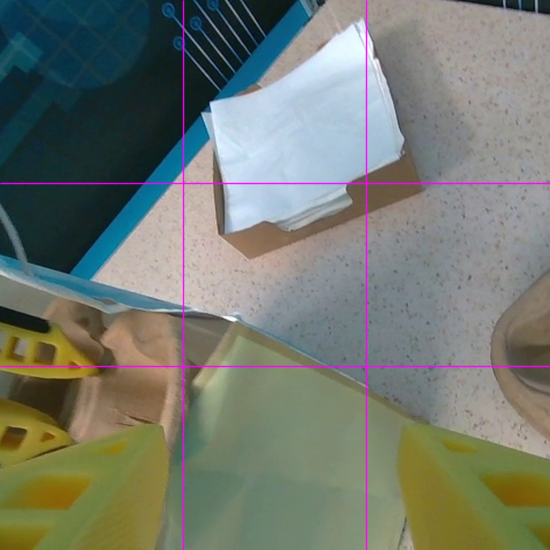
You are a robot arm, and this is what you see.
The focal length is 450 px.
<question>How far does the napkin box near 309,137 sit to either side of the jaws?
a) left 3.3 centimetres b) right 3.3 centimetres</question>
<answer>b)</answer>
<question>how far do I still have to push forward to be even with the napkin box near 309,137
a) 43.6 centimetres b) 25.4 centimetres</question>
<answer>a)</answer>
